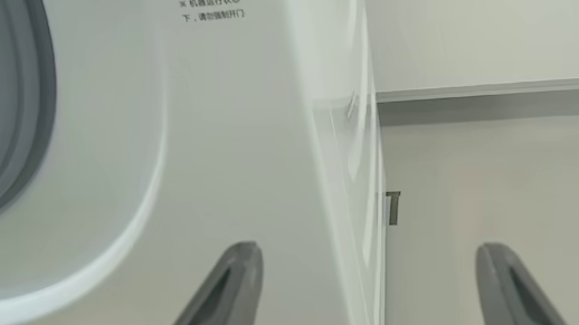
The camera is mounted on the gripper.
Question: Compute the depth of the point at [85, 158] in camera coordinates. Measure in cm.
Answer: 31.7

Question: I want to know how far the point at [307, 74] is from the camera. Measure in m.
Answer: 0.266

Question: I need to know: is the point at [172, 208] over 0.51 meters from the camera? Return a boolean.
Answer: False

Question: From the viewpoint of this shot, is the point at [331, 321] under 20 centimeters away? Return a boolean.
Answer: False

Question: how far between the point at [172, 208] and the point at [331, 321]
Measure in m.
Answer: 0.125

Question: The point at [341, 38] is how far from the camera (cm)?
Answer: 40.4

